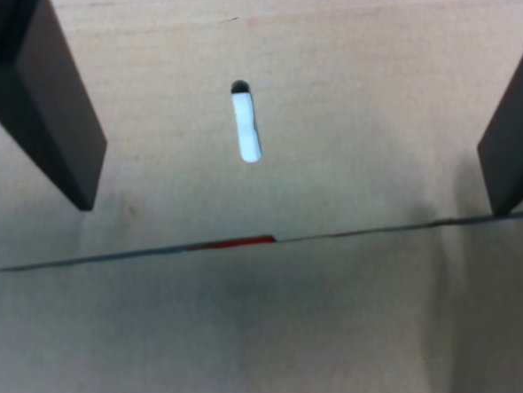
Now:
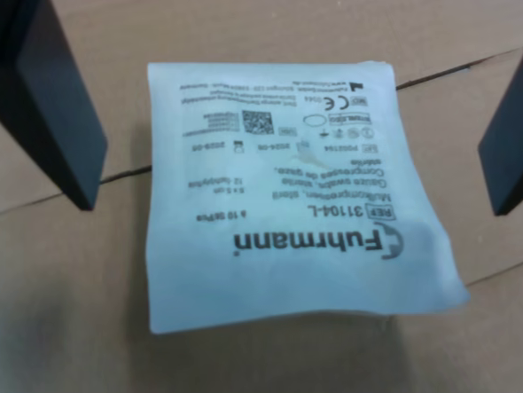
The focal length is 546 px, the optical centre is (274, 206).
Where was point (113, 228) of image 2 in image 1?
[432, 292]
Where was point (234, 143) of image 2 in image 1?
out of view
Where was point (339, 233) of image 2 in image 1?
out of view
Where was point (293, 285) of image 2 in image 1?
out of view
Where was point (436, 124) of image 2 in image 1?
out of view
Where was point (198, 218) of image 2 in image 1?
out of view
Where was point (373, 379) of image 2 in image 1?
out of view
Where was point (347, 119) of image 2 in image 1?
out of view
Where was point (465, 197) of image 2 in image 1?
out of view
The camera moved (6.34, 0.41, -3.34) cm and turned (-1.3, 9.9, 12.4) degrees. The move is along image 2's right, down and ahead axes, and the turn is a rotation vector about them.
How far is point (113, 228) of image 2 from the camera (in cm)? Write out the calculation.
In image 1: (432, 292)
Lens distortion: small
With the camera's turn undone = (432, 292) rotated by (1.3, -9.9, -12.4) degrees = (347, 252)
Shift in x = 347 - 113 = 234 px
Pixels from centre = 347 - 274 = 73 px
Depth = (focal length · move right - pixels from centre · move ahead) / shift = (546 · 6.34 - 73 · (-3.34)) / 234 = (3461.64 - (-243.82)) / 234 = 3705.46 / 234 = 15.8 cm
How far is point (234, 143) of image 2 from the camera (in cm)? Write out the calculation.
In image 1: out of view, so can't triangulate
Depth ≈ 14.3 cm
